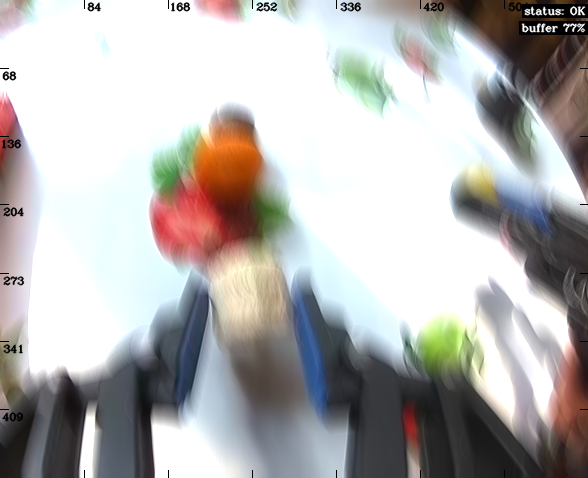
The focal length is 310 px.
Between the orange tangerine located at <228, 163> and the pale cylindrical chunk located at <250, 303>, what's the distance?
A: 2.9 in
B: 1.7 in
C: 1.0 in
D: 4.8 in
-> A
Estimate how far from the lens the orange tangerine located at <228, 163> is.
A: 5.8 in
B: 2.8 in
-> A
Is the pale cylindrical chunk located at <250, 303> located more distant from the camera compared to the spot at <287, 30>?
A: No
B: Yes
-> A
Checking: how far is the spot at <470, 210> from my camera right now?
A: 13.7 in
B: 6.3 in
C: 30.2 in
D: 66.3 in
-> B
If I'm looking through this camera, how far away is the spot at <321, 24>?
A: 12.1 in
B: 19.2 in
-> A
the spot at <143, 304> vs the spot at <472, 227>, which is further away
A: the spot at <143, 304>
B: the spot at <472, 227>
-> B
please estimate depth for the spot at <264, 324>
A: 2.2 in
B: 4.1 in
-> B
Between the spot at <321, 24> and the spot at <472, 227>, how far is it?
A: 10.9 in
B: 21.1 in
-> A
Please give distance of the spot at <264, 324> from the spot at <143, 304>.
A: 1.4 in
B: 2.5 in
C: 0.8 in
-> B
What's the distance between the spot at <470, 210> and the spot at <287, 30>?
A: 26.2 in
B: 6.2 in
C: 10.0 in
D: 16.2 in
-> C
